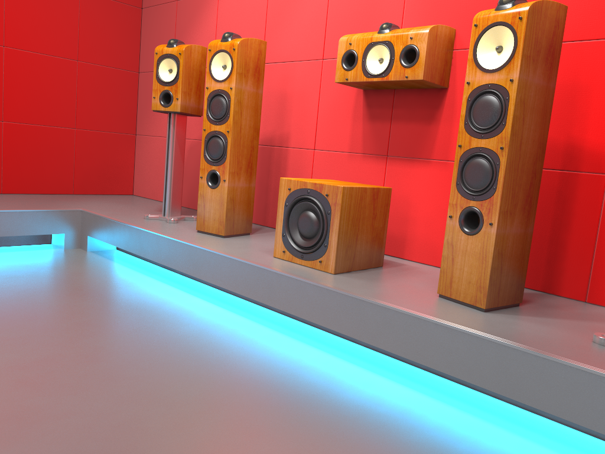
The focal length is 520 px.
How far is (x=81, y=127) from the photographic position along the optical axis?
4.00 meters

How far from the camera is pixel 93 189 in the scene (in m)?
4.14

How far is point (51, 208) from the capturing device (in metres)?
3.21

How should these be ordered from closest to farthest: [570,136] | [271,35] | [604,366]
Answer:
[604,366] < [570,136] < [271,35]

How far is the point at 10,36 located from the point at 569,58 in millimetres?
3438

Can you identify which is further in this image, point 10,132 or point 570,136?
point 10,132

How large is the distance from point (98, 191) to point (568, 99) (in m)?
3.42

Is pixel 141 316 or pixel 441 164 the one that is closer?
pixel 141 316

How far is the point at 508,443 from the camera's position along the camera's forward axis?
1.42 meters

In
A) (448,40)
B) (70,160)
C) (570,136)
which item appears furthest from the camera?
(70,160)

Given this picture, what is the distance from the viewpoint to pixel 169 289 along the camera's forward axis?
2592 mm

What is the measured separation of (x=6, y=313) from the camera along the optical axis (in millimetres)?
2051

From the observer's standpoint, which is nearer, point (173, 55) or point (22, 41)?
point (173, 55)

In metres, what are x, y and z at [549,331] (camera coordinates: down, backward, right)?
(0.32, -1.61, 0.76)

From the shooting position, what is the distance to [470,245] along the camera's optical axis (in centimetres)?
180

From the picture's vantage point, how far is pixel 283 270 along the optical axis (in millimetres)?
2114

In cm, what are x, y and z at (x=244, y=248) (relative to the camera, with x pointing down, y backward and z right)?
(10, -250, -28)

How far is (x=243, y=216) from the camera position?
2841 mm

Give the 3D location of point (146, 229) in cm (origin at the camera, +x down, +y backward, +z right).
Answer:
(1, -278, -82)

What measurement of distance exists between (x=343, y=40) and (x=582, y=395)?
1.86 m

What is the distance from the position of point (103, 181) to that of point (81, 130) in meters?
0.43

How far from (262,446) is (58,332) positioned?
1008 millimetres

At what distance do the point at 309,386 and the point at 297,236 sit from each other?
0.77m
